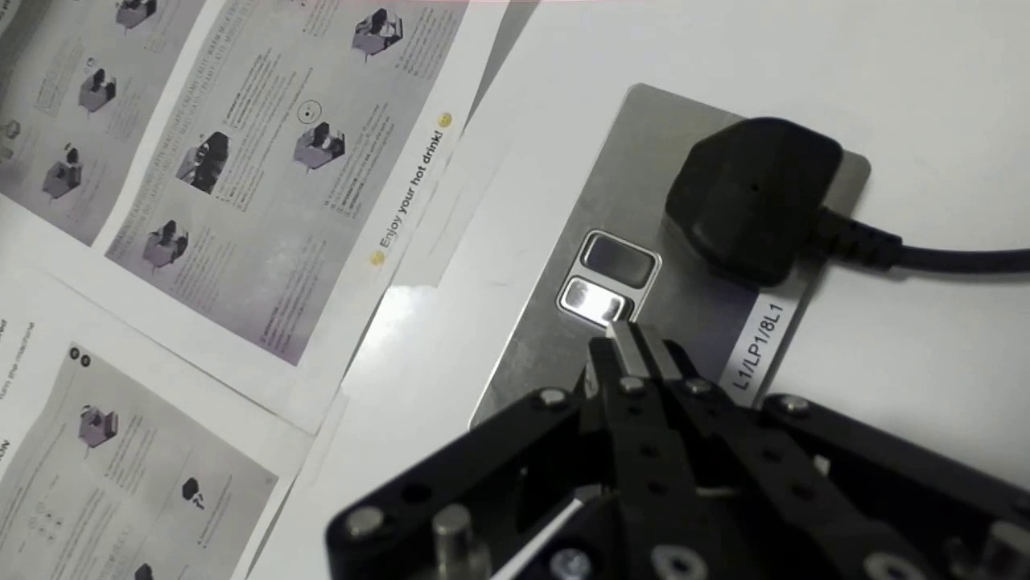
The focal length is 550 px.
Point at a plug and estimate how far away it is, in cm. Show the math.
Location: (752, 182)
Edges: (714, 271), (779, 119)
Size in pixels = √((779 - 714)² + (271 - 119)²) = 165 px
Physical size ≈ 5.1 cm
Depth = focal length × physical size / size in pixels = 550 × 5.1 / 165 = 17.0 cm
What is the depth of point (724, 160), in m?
0.173
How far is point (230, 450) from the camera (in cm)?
23.1
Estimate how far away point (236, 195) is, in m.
0.245
